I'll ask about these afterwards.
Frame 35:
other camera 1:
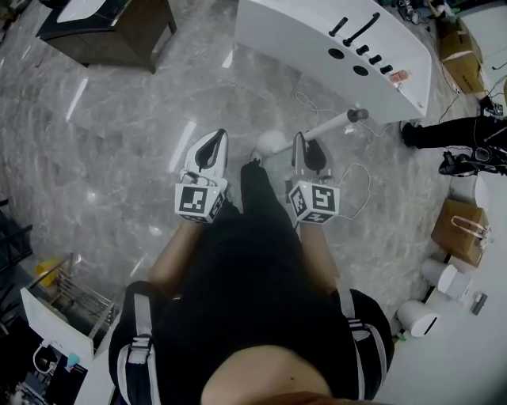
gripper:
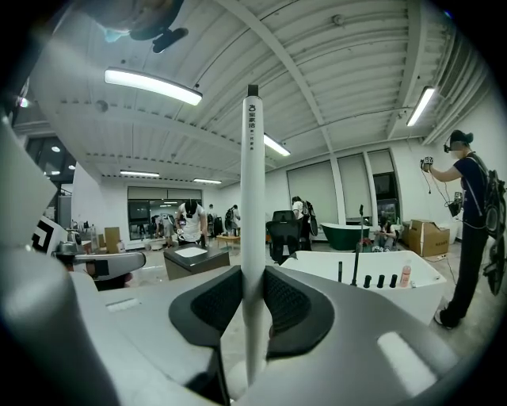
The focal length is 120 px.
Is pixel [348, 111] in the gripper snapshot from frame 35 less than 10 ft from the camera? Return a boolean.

true

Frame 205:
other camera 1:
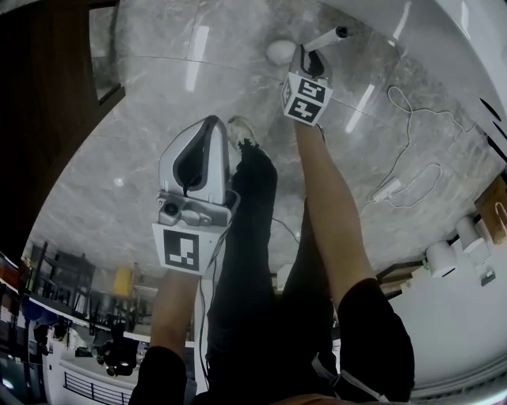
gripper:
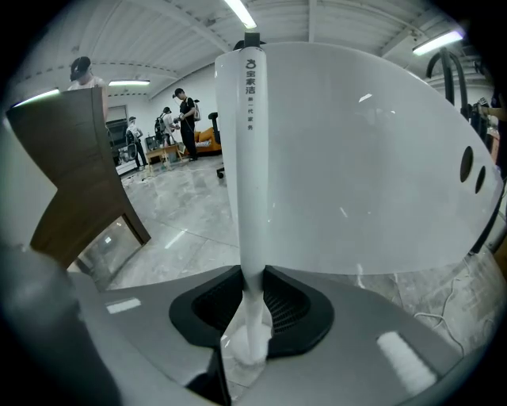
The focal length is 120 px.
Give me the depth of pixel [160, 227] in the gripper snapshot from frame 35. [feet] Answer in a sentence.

The distance between the lens and pixel [160, 227] in the gripper snapshot from frame 35 is 13.4 ft.

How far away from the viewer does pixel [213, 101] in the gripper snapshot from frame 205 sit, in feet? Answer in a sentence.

The estimated depth of pixel [213, 101] in the gripper snapshot from frame 205 from the camera is 8.4 ft.

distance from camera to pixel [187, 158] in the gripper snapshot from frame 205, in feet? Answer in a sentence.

The distance between the lens and pixel [187, 158] in the gripper snapshot from frame 205 is 9.5 ft.

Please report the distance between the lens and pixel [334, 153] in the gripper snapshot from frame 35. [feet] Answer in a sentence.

Along the camera's viewing axis, pixel [334, 153] in the gripper snapshot from frame 35 is 9.7 ft out.

